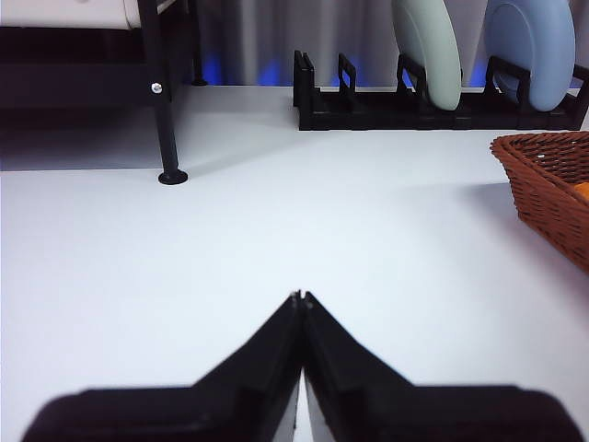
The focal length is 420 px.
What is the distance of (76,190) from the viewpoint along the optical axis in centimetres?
40.6

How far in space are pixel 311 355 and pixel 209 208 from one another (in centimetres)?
30.3

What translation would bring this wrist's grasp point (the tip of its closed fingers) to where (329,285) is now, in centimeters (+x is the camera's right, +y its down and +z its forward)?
(2.0, 1.9, 16.8)

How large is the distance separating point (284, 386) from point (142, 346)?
18.4 centimetres

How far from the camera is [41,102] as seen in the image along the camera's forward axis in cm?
35.8

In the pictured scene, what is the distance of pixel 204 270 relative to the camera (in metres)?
0.311

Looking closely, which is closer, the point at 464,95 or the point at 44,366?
the point at 44,366

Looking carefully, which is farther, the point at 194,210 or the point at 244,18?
the point at 244,18

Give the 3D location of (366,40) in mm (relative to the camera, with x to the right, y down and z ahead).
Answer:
(117, -326, 753)

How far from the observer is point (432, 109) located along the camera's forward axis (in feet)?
1.882

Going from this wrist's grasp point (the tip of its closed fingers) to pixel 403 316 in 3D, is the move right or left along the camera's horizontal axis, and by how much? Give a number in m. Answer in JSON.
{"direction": "right", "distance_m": 0.068}

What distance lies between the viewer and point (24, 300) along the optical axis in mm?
279

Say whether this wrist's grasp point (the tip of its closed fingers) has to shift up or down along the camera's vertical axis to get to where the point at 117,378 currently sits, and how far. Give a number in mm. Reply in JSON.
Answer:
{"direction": "down", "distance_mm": 59}

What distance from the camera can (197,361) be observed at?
24.3 cm

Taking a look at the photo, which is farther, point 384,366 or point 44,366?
point 44,366

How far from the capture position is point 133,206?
38.2 centimetres

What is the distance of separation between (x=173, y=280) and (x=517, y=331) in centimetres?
23.4

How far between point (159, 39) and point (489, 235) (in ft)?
1.062

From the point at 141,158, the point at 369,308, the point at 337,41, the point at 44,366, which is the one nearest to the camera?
the point at 44,366

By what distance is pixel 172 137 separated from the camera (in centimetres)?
40.3

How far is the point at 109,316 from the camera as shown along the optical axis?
0.270 m

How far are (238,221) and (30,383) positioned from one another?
0.190 m

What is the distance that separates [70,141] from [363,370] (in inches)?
20.69

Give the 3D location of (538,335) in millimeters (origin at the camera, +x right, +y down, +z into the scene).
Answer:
(151, 72, 267)

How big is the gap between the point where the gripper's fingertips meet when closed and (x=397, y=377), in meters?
0.054

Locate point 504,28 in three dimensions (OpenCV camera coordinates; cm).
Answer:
(28.5, -27.2, 58.8)

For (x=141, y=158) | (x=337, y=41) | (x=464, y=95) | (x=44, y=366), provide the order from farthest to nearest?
(x=337, y=41) → (x=464, y=95) → (x=141, y=158) → (x=44, y=366)
